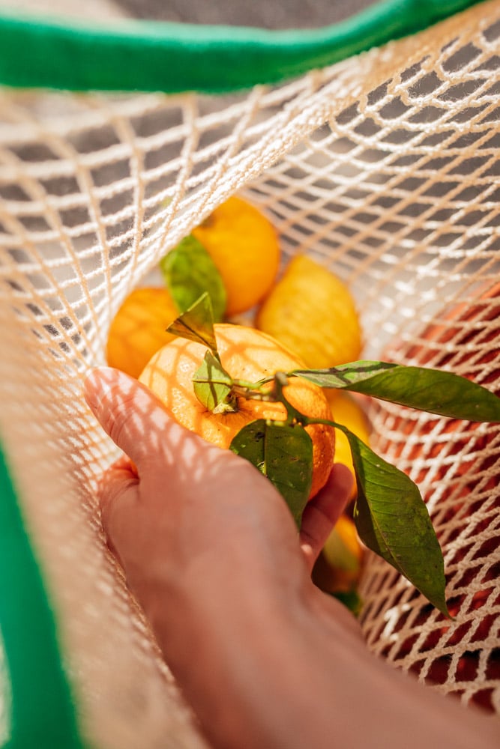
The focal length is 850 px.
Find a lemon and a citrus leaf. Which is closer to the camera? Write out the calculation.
Lemon: at (312, 314), depth ≈ 46.9 cm
Citrus leaf: at (397, 523), depth ≈ 34.9 cm
Comparison: 34.9 < 46.9
Answer: citrus leaf
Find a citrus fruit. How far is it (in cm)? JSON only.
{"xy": [247, 368], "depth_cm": 35.4}
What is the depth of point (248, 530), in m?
0.291
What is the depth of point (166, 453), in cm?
31.7
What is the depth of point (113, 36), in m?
0.251
